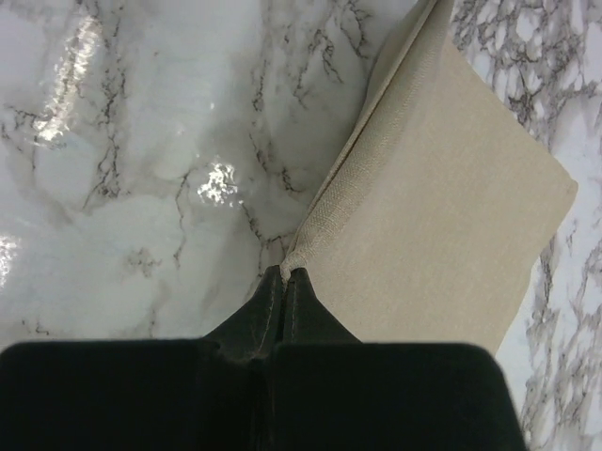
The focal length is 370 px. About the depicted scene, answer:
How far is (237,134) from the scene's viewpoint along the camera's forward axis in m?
0.213

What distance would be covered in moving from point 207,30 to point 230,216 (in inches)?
4.13

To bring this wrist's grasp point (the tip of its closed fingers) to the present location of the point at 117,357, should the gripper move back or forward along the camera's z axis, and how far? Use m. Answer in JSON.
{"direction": "back", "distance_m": 0.116}

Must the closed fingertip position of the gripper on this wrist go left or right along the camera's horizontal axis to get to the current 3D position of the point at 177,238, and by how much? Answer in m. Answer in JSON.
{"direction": "left", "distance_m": 0.063}

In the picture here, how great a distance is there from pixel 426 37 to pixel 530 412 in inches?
12.93

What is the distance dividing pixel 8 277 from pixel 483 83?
0.327 metres

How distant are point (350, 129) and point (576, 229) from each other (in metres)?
0.254

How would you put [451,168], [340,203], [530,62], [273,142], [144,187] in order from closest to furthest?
[340,203], [144,187], [273,142], [451,168], [530,62]

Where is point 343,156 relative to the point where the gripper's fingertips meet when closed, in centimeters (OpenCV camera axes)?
(2.5, -5.4, 3.0)

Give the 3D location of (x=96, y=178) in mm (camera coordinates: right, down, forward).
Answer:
(-105, -25, 186)

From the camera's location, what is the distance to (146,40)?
0.193 metres

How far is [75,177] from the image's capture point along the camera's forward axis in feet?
0.600

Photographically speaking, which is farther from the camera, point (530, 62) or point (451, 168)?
point (530, 62)

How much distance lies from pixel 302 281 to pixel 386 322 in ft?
0.484

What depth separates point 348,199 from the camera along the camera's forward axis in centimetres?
17.1

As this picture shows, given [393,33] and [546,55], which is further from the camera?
[546,55]

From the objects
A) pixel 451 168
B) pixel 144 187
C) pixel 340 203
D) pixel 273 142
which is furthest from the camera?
pixel 451 168

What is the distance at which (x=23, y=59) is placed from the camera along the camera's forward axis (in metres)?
0.173

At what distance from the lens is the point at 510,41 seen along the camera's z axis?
29.9cm

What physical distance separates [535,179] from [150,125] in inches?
11.84

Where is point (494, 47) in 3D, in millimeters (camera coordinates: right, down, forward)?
(152, -144, 292)

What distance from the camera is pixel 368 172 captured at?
182mm

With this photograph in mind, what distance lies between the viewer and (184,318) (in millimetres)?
206

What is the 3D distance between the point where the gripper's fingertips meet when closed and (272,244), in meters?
0.077

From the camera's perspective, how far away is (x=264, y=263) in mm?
222

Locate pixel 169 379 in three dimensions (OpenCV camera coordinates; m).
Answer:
(-0.012, 0.013, 0.032)

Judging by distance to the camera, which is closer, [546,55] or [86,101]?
[86,101]
